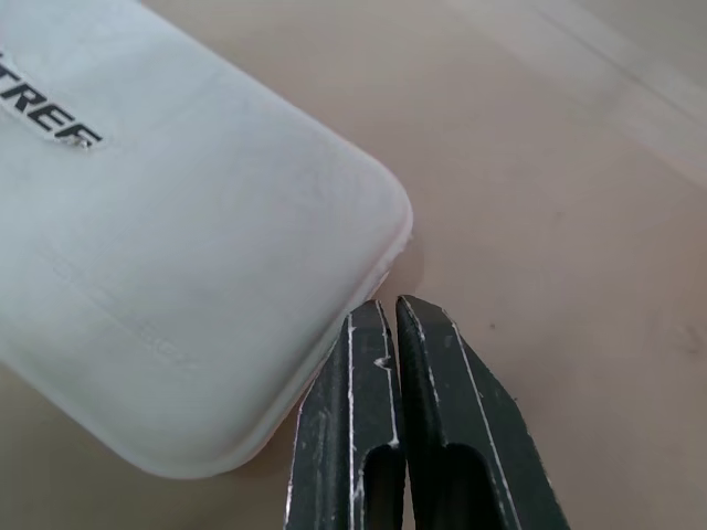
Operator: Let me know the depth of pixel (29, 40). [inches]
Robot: It's roughly 4.5 inches from the lens.
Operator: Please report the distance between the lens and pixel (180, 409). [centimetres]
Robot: The depth is 8.5 centimetres.
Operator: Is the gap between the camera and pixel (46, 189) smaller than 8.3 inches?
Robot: Yes.
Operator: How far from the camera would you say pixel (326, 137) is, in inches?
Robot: Roughly 4.8 inches from the viewpoint.
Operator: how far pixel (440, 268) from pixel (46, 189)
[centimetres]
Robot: Approximately 9.9 centimetres.
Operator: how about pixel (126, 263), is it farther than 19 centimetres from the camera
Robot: No.
